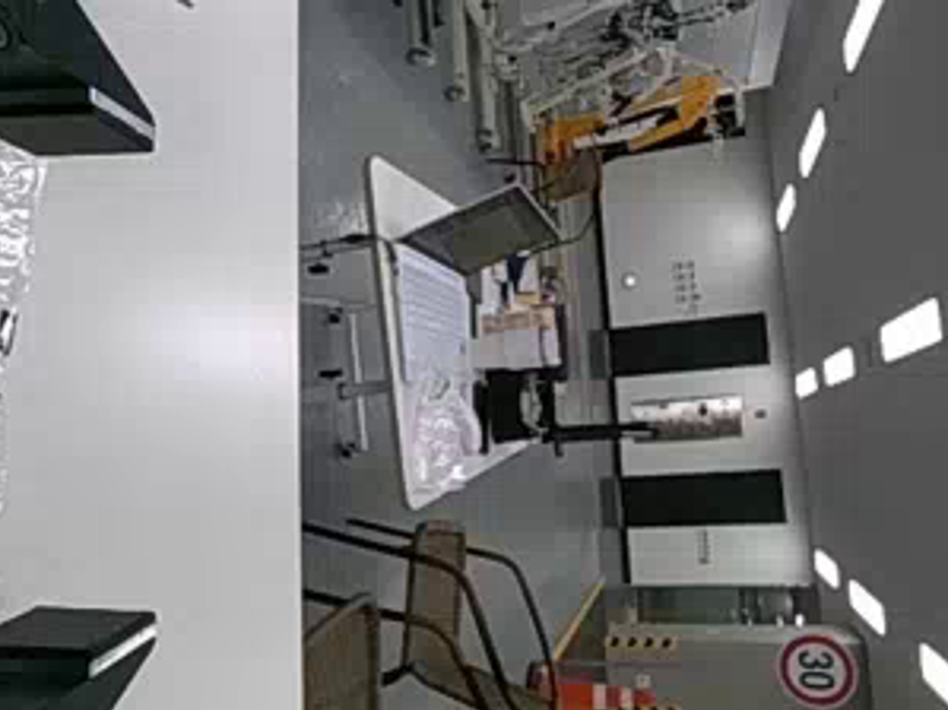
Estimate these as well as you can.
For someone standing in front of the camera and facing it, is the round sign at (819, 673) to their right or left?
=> left
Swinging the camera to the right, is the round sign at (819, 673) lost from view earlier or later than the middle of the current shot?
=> later
